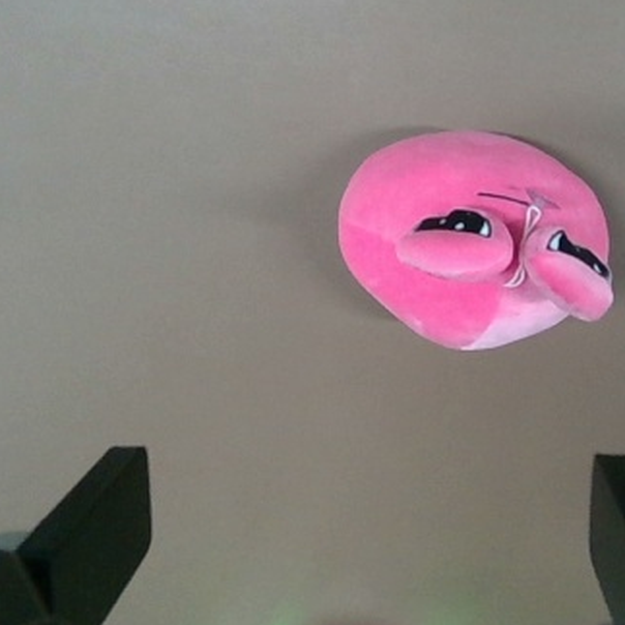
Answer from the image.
Judging by the image, how wide do you think the pink toy seen at x=475, y=237 is, in cm?
Answer:
17.3
Guess how far the pink toy seen at x=475, y=237 is from the lens. Answer in cm.
Answer:
40.3
